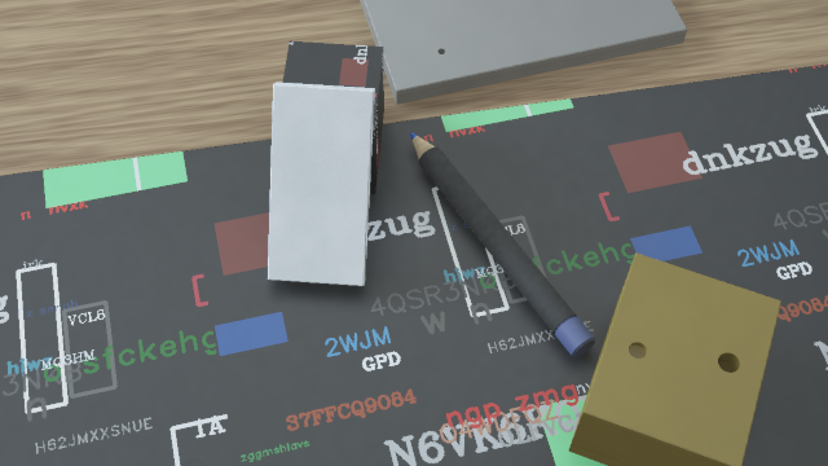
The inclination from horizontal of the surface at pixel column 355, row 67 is 0°.
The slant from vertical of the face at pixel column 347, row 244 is 45°.
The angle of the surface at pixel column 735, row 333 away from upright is 90°.
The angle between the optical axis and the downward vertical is 32°.
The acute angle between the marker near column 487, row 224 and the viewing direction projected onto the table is 35°.
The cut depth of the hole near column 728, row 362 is 8 millimetres.
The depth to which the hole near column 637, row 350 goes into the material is 3 millimetres.
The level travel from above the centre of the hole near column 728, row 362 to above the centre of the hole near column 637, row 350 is 38 millimetres.
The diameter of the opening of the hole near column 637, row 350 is 8 millimetres.
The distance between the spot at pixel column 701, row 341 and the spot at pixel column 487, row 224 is 119 millimetres.
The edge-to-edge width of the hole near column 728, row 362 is 9 millimetres.
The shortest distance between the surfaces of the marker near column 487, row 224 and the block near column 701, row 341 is 4 millimetres.
